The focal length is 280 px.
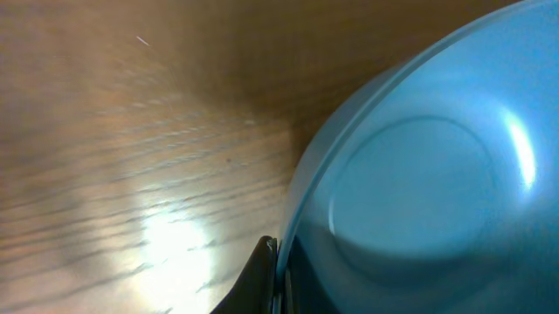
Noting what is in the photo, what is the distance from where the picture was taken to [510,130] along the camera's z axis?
0.129 m

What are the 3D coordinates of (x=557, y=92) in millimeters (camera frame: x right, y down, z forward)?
(118, -26, 118)

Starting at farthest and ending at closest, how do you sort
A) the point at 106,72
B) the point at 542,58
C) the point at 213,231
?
the point at 213,231 > the point at 106,72 > the point at 542,58

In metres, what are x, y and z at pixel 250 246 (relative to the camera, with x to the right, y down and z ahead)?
(-0.016, 0.053, 0.165)

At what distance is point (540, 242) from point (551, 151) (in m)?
0.046

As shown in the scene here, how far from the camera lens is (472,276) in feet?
0.462

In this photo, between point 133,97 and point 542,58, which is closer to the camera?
point 542,58

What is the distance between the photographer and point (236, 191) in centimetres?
15.6

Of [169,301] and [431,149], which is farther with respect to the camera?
[169,301]

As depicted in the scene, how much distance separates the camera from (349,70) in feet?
0.491

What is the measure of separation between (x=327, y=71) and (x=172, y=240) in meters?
0.125

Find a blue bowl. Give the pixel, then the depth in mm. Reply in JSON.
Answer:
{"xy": [419, 174], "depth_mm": 132}

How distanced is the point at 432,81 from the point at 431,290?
101 mm

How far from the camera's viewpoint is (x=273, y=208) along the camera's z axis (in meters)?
0.161

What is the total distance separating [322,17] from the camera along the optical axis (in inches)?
5.58

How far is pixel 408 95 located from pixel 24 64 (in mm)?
171

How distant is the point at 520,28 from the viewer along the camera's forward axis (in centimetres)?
10.0

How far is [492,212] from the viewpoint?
14.0 centimetres
